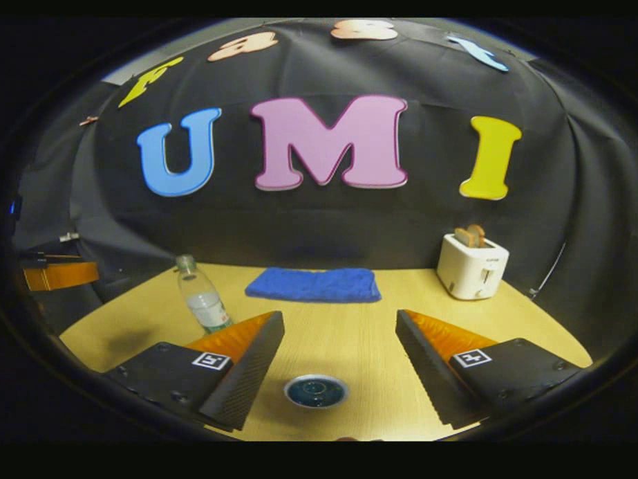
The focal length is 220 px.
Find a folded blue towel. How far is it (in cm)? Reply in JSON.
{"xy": [312, 286], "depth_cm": 58.0}
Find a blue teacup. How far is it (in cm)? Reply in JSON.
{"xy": [316, 390], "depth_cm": 24.8}
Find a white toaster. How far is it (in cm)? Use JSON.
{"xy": [472, 266], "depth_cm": 45.3}
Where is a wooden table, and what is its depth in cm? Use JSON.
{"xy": [363, 340], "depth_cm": 39.3}
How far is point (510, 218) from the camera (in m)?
0.551
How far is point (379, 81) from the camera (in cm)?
43.7
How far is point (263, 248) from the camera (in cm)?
66.3
